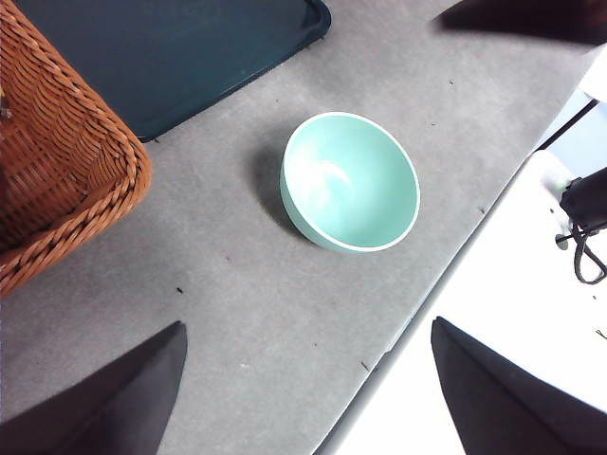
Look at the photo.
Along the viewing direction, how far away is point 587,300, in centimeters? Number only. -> 46.9
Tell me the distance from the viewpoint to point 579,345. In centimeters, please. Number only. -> 44.3
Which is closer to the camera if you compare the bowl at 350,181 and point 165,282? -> point 165,282
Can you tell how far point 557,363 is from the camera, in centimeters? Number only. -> 42.4
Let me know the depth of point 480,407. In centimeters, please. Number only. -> 9.3
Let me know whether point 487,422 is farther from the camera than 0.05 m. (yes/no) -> yes
